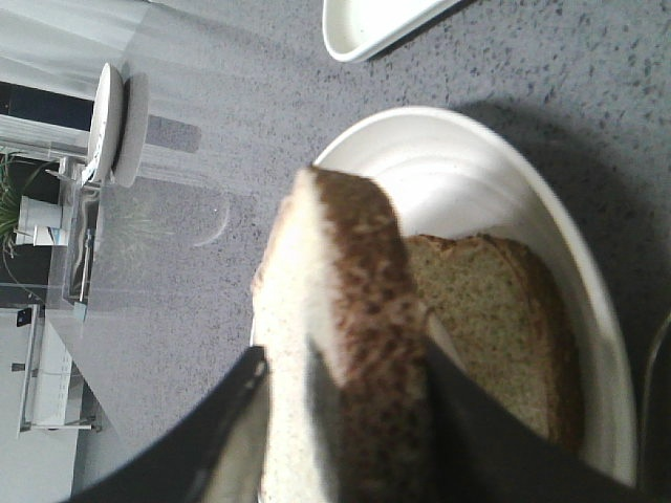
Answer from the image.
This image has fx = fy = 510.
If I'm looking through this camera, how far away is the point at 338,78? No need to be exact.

about 0.28 m

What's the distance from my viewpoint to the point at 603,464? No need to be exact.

about 0.12 m

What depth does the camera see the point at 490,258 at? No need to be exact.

about 0.15 m

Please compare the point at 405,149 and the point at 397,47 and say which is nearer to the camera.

the point at 405,149

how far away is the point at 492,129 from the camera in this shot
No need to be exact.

about 0.18 m

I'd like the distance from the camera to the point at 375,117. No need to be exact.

about 0.20 m

